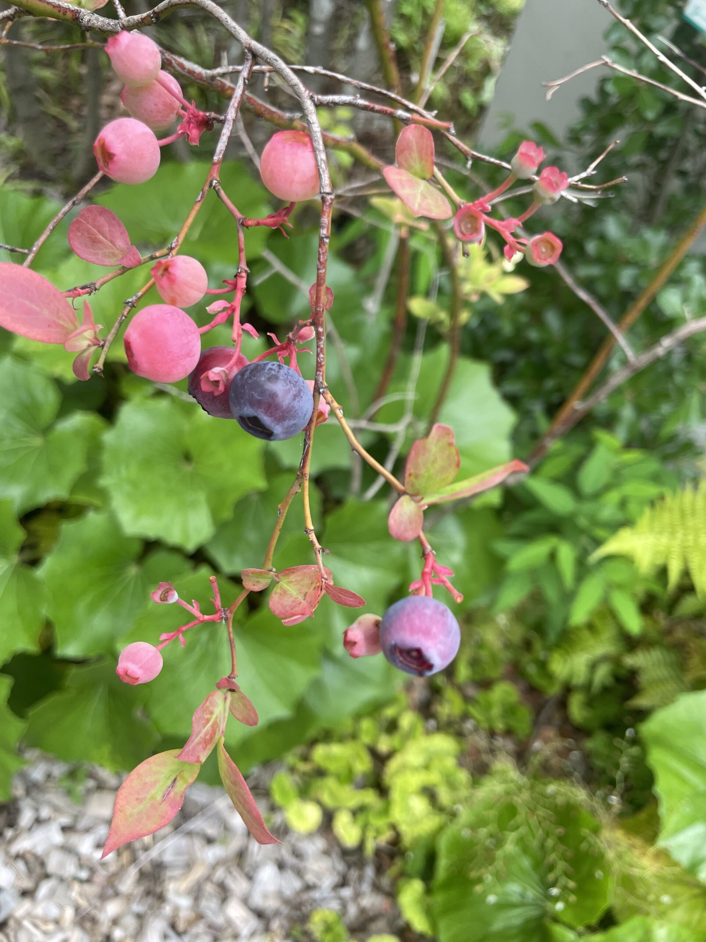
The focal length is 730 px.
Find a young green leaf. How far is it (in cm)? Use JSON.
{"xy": [243, 798], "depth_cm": 11.0}
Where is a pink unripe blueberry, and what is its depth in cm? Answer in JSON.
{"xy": [420, 635], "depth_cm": 13.9}
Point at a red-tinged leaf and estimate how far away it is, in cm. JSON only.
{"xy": [474, 483], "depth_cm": 14.4}
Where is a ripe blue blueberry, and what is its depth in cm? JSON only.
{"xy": [270, 400], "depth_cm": 11.6}
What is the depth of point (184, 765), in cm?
11.8
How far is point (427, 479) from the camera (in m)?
0.129
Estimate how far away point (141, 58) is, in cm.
11.3
